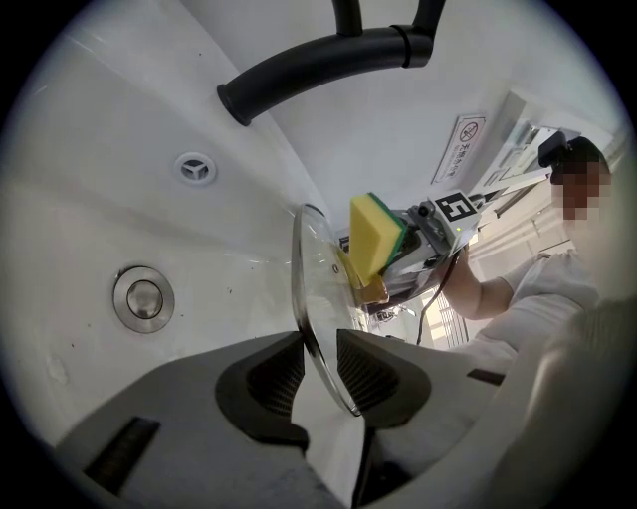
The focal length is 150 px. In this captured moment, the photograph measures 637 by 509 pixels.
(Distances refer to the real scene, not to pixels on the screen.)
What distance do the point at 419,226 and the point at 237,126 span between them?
27.9 centimetres

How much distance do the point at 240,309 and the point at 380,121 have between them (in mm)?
374

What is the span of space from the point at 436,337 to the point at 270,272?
468.4cm

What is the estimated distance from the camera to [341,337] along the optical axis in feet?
0.304

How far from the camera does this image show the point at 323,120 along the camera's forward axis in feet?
0.598

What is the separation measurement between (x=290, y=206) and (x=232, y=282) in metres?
0.129

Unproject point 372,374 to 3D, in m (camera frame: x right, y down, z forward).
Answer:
(0.027, 0.060, 0.062)

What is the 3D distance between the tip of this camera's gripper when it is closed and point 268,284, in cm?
17.1

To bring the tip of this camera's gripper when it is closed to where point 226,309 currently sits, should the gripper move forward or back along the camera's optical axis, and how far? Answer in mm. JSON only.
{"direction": "forward", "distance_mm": 56}

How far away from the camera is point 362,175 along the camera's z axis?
314mm

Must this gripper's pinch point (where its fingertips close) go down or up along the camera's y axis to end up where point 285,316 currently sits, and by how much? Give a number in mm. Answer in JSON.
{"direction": "down", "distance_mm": 60}

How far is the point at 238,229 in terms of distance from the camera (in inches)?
6.41

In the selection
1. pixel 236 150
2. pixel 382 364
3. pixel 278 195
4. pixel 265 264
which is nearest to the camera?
pixel 382 364

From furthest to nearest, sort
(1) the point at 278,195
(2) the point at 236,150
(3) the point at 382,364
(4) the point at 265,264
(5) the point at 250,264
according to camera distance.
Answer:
(4) the point at 265,264 → (5) the point at 250,264 → (1) the point at 278,195 → (2) the point at 236,150 → (3) the point at 382,364

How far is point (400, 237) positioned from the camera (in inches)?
5.93

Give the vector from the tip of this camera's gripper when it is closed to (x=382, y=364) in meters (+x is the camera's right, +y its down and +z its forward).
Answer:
(0.021, -0.004, -0.053)

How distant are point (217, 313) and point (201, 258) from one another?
0.226 feet

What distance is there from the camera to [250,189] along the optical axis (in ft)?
0.400

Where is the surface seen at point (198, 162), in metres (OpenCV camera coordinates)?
(-0.082, -0.064, 0.076)

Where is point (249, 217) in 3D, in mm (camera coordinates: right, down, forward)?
(-76, -43, 153)

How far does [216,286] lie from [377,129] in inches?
14.01

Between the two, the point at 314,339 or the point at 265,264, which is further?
the point at 265,264

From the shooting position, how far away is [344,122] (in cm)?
19.1

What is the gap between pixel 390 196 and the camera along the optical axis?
1.376ft

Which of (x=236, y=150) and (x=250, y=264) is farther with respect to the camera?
(x=250, y=264)

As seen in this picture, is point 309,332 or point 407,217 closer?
point 309,332

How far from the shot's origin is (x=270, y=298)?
0.246m
